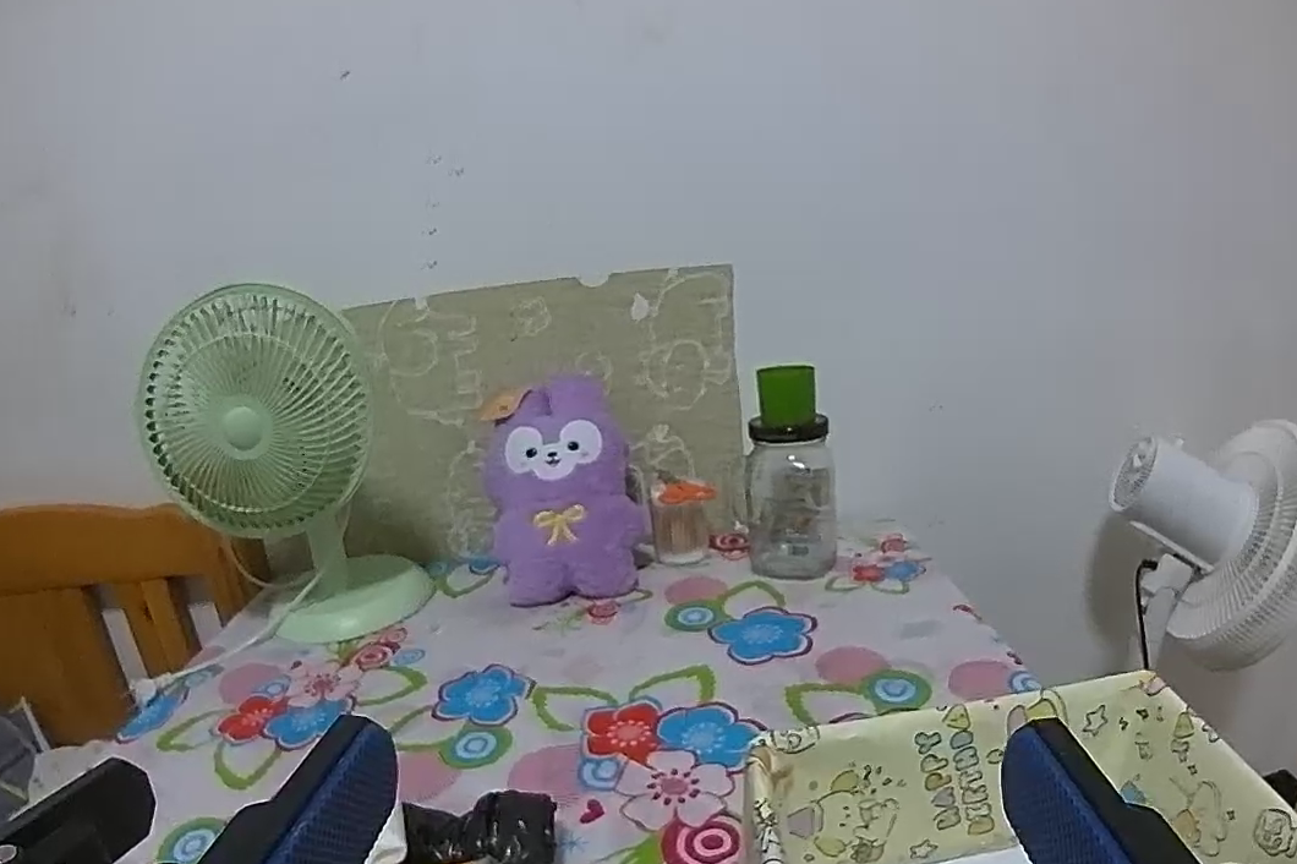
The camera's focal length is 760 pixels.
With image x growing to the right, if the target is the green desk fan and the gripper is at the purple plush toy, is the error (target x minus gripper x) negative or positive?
Negative
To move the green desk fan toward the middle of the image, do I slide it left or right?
Right
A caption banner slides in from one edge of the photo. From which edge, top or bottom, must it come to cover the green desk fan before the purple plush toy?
Top
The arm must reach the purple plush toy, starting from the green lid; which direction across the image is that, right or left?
Left
